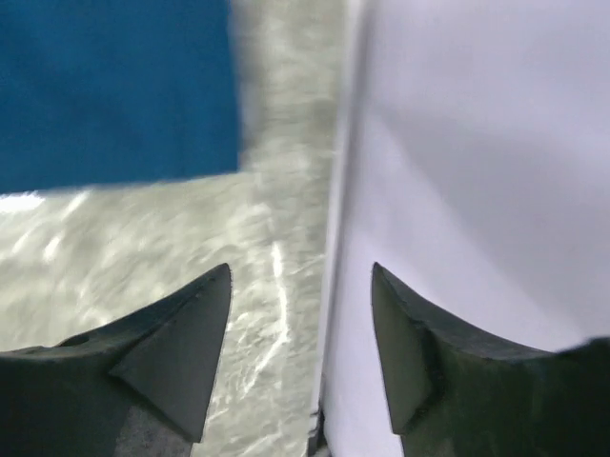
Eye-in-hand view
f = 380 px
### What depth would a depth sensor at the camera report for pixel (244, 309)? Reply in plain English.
Close to 29.3 cm.

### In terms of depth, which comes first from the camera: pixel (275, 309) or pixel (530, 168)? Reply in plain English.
Pixel (530, 168) is nearer.

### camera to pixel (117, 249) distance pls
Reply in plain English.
Maybe 23.6 cm.

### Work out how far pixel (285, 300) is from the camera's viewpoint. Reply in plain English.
About 30.3 cm from the camera.

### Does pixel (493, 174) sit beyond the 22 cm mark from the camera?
No.

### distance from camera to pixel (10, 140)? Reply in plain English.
It's 16.2 cm away.

